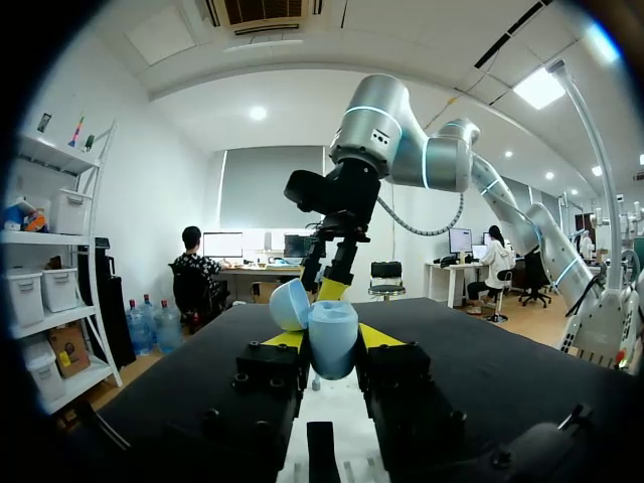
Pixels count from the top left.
Let me know the depth of point (202,103). Use m. A rough figure will do. Just the number.
=> 1.5
Does the camera see point (423,114) at a greater distance than point (315,198)? (yes/no)
=> yes
Which has the lower depth value, point (439,99) or point (280,112)?
=> point (439,99)
Measure the straight-line distance from point (202,103) to point (280,112). Use m. A rough figure will do. Just the number.
=> 0.9
Estimate the camera's range to point (309,162). Use m. A rough figure will do. Just the number.
=> 2.9
So how far away from us is point (283,181) in this picture? Use m. A rough figure will do. Just the number.
=> 2.9
What's the straight distance from point (309,162) over to point (423,114)? Use m. A rough figure will do. Just the number.
=> 1.7
